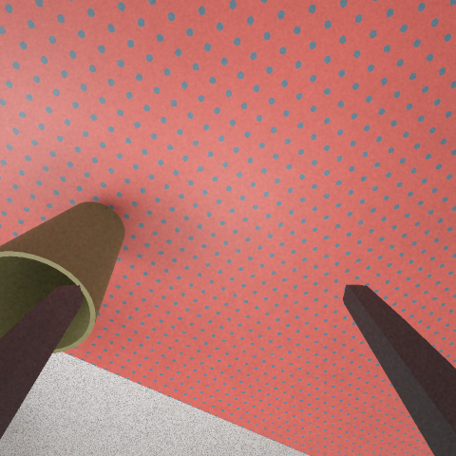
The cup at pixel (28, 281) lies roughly 0.170 m from the fingertips.
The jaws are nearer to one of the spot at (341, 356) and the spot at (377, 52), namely the spot at (377, 52).
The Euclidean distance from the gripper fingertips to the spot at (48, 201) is 0.207 m.
